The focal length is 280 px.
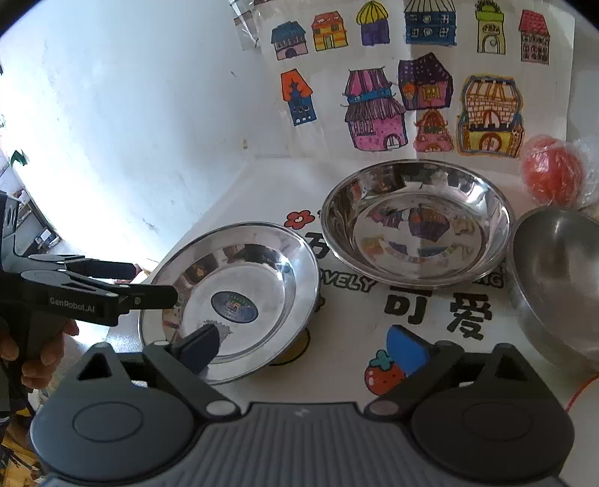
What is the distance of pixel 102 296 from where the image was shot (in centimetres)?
13.2

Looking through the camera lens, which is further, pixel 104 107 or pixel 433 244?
pixel 104 107

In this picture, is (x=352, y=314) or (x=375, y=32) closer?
(x=352, y=314)

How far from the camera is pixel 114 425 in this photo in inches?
1.57

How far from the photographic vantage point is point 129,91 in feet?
1.352

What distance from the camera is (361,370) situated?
16.1cm

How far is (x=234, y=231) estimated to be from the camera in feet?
0.711

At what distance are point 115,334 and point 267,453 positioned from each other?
26.8cm

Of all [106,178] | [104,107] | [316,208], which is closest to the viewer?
[316,208]

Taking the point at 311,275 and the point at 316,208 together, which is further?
the point at 316,208

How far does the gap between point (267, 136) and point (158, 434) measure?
411 millimetres

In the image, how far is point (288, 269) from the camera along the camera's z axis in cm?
19.6

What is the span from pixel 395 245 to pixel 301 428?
0.188m

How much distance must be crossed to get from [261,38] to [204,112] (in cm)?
17.6

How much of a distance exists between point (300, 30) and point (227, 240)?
0.854 feet

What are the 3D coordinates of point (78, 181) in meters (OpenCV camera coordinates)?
(-0.985, -0.341, 0.882)

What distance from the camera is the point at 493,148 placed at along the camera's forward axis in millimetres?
244

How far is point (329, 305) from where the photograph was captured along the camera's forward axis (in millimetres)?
202

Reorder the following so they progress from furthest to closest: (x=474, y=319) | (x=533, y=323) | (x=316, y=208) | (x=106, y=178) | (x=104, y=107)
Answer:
(x=106, y=178) → (x=104, y=107) → (x=316, y=208) → (x=474, y=319) → (x=533, y=323)

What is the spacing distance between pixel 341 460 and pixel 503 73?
337 mm

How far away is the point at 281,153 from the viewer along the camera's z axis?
0.400 m

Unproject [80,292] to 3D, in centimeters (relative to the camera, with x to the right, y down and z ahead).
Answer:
(-13.1, 2.0, 12.4)

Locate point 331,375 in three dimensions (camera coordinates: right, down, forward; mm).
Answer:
(18, 73, 163)
